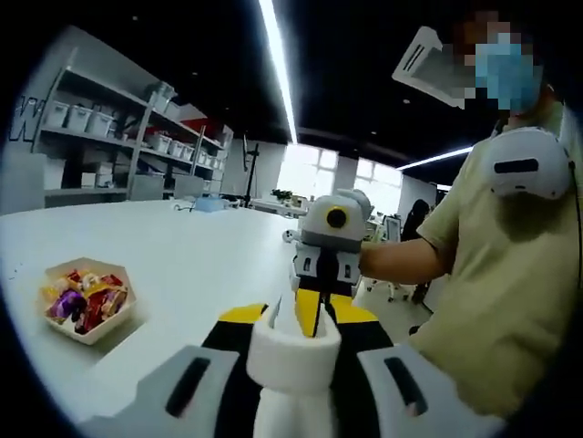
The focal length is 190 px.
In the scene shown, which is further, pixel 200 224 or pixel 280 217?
pixel 280 217

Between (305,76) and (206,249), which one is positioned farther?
(305,76)

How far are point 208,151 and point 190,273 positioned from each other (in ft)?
13.701

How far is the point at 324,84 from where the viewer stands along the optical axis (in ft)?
8.279

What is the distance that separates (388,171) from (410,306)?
15.448 ft

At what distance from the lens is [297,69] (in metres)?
2.250

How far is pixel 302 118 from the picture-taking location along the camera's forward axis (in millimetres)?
3968

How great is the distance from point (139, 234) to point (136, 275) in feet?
0.907

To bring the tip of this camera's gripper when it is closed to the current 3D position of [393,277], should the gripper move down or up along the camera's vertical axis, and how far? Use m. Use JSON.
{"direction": "down", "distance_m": 0.059}

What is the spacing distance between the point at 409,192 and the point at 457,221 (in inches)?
244.32

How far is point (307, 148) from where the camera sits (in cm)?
548.6

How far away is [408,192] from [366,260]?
625.7 centimetres

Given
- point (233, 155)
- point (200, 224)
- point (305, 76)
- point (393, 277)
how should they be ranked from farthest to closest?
1. point (233, 155)
2. point (305, 76)
3. point (200, 224)
4. point (393, 277)

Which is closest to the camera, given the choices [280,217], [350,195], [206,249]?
[350,195]

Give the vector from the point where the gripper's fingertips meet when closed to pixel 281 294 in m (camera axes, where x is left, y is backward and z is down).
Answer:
(0.026, -0.265, 0.108)

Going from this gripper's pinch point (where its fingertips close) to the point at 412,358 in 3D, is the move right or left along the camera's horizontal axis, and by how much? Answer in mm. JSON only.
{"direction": "right", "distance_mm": 45}

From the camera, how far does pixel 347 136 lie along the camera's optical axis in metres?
4.517

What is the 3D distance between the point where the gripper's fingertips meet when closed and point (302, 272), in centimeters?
7.0

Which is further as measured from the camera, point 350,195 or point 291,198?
point 291,198

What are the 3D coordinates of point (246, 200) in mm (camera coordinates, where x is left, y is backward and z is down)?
(541, -2076, -216)

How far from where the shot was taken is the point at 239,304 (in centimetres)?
31.5

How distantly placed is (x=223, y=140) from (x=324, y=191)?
10.301 ft

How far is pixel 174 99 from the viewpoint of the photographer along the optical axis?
2439 millimetres

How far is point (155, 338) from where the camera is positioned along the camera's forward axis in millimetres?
164

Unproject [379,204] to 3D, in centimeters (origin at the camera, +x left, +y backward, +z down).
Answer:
(-256.6, -548.2, -45.9)

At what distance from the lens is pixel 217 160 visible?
3.892 metres

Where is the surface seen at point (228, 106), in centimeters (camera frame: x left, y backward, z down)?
(148.7, -354.3, -250.9)
